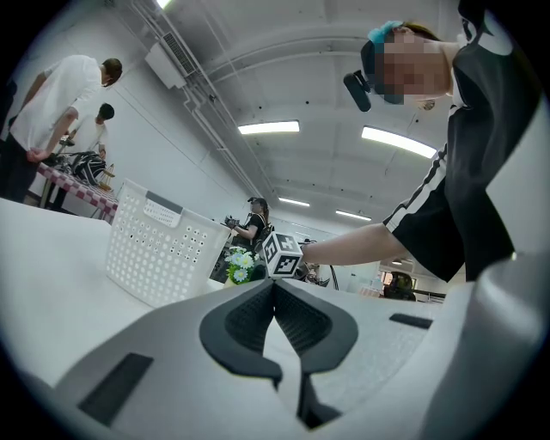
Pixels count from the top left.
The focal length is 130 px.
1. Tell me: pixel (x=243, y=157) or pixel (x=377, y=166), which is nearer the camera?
Pixel (x=377, y=166) is in front.
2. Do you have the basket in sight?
Yes.
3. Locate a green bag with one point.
I don't see the green bag anywhere in the frame.
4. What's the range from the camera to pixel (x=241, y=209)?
5.00 m, roughly.
